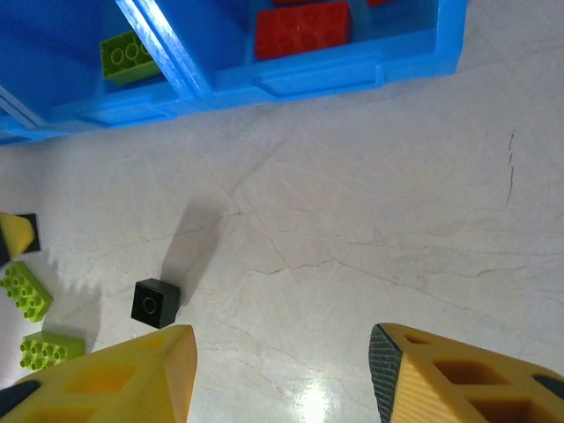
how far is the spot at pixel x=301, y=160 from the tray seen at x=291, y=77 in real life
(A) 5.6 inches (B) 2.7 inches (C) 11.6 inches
(B)
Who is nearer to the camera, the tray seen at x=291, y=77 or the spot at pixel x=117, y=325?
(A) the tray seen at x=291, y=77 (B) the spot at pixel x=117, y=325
(A)
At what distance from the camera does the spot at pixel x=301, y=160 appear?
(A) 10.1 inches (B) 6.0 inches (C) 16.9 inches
(A)
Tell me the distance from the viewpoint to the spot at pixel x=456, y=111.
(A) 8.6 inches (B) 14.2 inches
(A)
